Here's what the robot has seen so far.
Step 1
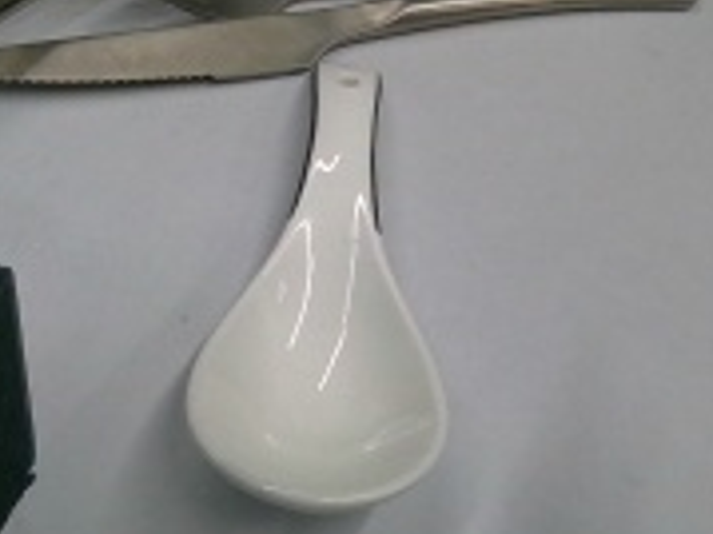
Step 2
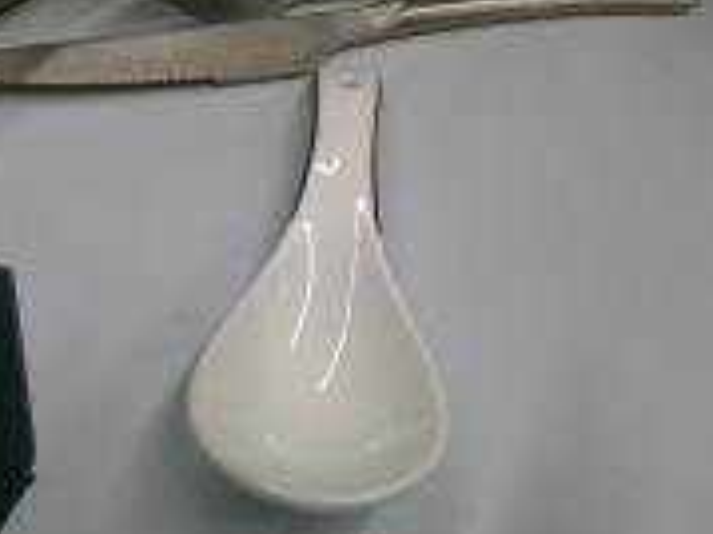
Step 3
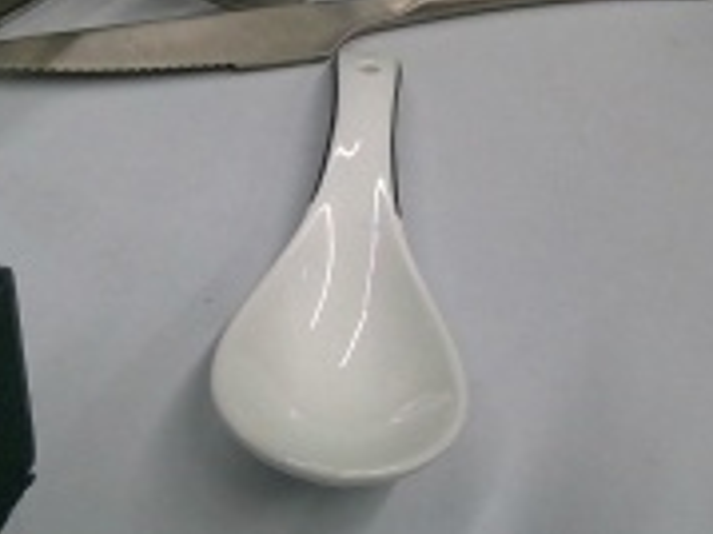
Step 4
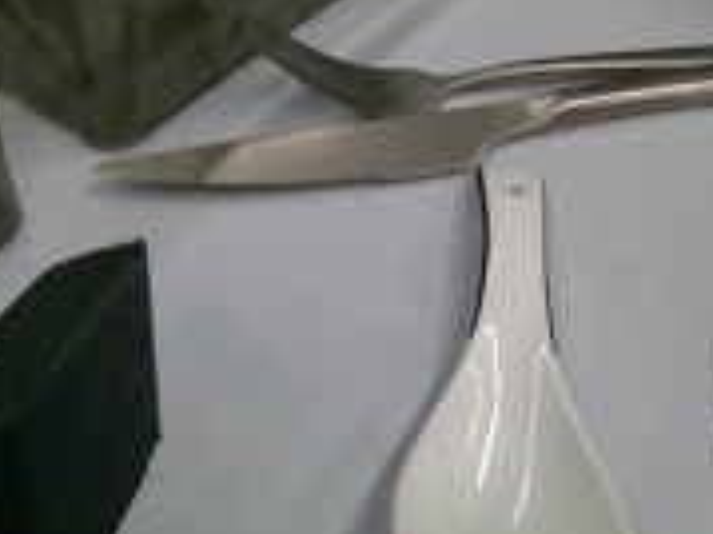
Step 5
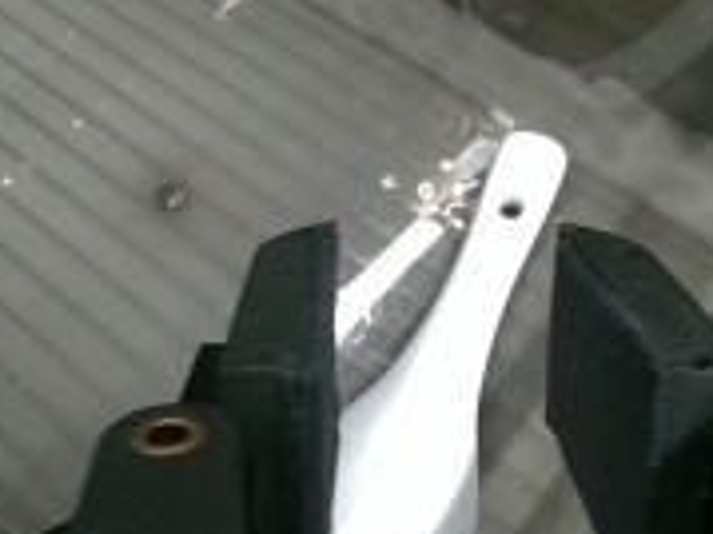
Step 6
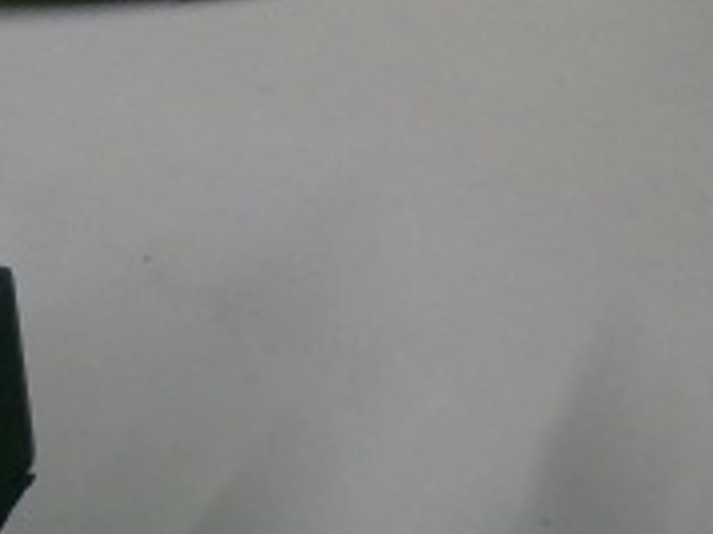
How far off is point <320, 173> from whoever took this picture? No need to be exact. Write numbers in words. eighteen centimetres
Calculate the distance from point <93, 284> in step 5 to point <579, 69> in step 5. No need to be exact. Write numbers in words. fourteen centimetres
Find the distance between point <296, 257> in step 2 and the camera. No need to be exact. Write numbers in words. seventeen centimetres
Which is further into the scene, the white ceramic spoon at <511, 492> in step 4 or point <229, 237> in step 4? point <229, 237> in step 4
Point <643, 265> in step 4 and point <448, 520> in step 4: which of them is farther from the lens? point <643, 265> in step 4
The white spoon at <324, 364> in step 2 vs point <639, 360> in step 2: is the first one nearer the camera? yes
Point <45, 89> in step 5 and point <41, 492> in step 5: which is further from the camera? point <45, 89> in step 5
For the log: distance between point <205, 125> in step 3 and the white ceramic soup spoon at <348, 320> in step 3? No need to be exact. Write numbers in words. seven centimetres
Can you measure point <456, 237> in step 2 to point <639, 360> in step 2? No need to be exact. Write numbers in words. five centimetres
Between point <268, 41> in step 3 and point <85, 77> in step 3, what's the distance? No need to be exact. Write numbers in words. five centimetres
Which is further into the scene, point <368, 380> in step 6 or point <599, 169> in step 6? point <599, 169> in step 6
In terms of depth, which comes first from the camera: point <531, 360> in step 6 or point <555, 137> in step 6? point <531, 360> in step 6
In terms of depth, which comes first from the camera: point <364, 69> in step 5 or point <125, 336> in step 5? point <125, 336> in step 5
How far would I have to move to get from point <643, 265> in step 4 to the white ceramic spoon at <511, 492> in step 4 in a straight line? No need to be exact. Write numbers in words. eight centimetres
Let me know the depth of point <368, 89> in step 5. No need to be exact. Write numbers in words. twenty-four centimetres
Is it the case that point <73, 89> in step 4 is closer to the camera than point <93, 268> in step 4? no
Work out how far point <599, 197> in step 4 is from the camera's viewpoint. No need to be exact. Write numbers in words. twenty-three centimetres
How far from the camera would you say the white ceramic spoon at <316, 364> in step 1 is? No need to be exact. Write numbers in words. fifteen centimetres
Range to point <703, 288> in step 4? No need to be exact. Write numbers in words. twenty-one centimetres
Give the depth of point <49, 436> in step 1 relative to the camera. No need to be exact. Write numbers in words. fifteen centimetres
